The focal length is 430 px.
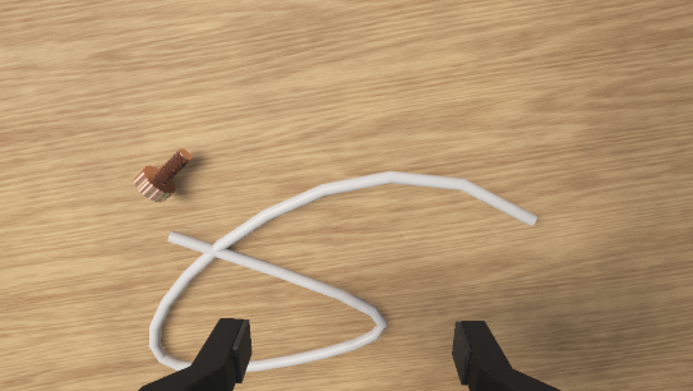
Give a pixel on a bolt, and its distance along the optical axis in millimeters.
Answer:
(160, 179), 222 millimeters

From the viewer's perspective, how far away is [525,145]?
226 mm

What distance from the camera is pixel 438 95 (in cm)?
21.9

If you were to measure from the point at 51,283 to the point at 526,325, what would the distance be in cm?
28.9

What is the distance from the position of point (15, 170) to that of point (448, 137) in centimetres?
23.3

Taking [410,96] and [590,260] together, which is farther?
[590,260]

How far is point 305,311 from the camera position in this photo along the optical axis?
261 mm

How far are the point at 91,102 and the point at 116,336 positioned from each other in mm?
144

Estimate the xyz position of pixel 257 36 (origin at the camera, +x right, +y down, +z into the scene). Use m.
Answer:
(-0.043, -0.078, 0.212)

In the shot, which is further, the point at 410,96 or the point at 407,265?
the point at 407,265

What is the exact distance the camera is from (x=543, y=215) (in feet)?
0.783

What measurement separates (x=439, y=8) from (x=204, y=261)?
182 mm

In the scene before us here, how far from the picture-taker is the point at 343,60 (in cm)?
21.4

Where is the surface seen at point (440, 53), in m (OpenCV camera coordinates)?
(0.047, -0.071, 0.212)

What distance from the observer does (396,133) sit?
8.88 inches

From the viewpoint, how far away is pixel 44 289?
25.9 cm

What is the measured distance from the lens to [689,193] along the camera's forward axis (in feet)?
0.765
